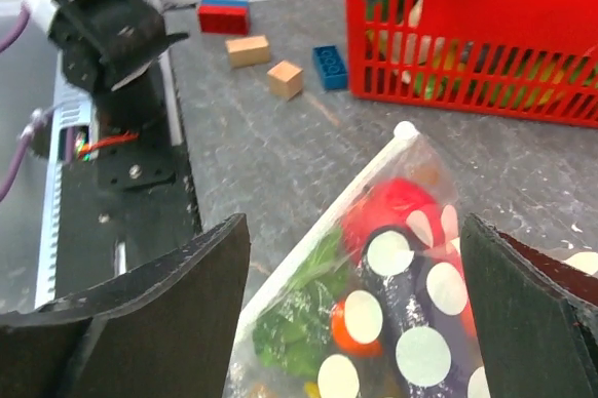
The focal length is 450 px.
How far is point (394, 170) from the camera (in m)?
0.347
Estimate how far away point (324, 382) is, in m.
0.256
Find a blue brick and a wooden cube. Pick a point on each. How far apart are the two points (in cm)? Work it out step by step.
Blue brick: pixel (330, 65), depth ≈ 55.2 cm
Wooden cube: pixel (284, 75), depth ≈ 51.7 cm
Difference in the image plane ≈ 5.5 cm
Depth difference = 55.2 − 51.7 = 3.5 cm
Straight-line distance = √(difference in the image plane² + depth difference²) = √(5.5² + 3.5²) = 6.5 cm
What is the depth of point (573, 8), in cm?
40.9
